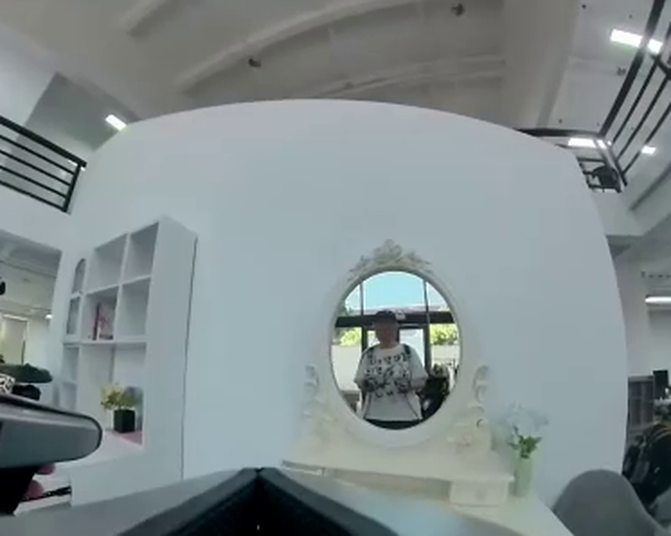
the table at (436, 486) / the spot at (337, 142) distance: 1.45 metres.
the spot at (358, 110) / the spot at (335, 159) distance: 0.33 metres.
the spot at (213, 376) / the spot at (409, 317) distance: 0.90 metres.
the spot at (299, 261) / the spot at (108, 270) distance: 1.24 metres.
